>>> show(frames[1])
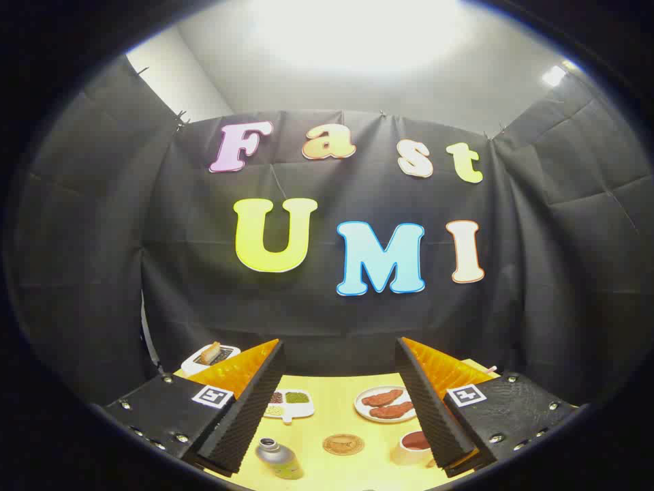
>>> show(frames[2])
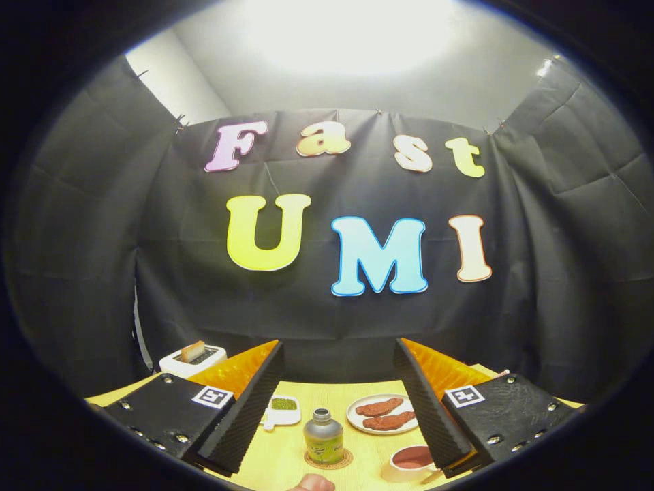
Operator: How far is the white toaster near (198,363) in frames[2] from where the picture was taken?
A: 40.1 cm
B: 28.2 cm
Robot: A
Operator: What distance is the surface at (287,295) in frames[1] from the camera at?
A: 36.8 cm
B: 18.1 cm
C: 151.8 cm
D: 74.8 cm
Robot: D
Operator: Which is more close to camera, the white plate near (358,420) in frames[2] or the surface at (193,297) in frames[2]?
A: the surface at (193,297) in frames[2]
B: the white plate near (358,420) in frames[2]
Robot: B
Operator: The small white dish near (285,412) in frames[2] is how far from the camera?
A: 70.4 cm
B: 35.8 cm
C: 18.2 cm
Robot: B
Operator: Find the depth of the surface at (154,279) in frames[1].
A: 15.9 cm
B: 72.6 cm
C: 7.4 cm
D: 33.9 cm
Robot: B
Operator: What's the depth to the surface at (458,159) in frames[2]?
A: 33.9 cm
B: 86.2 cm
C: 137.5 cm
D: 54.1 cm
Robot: B
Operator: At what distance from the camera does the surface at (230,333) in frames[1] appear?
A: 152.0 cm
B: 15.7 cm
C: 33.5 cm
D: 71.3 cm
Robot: D
